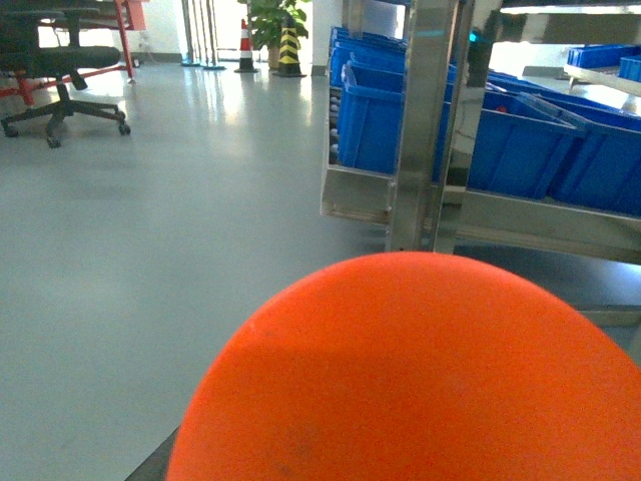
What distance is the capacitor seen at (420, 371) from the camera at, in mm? 69 mm
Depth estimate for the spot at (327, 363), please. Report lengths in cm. 7.1 cm
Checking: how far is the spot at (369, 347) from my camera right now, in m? 0.072 m
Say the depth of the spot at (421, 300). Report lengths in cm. 7.8 cm
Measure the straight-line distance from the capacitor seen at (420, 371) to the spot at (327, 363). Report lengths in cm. 1.6 cm
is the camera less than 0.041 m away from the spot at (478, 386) no
